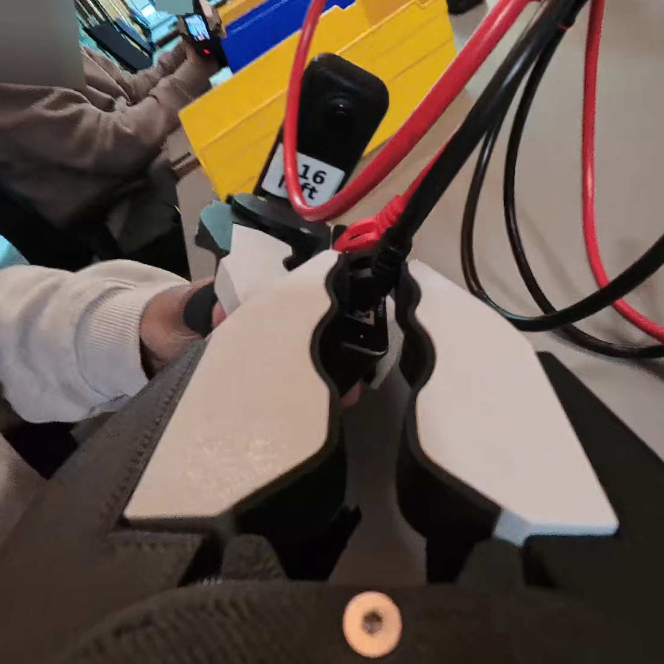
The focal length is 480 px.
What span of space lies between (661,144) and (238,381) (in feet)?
1.088

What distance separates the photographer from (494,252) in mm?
305

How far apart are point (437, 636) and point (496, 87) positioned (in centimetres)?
10.9

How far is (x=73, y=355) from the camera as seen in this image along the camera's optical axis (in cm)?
34.8

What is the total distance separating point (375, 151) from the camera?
0.491 m

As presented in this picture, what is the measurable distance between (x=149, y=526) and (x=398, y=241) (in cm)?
8.8

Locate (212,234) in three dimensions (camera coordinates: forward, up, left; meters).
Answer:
(0.197, 0.041, 0.047)

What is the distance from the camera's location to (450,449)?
0.075 m

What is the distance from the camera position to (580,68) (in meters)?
0.396

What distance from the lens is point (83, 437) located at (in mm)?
479

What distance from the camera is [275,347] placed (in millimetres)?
96

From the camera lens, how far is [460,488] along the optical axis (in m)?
0.070

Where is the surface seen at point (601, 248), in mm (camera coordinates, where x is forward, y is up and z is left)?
(261, 49, -156)

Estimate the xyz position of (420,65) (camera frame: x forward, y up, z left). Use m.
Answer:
(0.457, 0.269, -0.091)

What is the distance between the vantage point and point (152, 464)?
0.076 meters
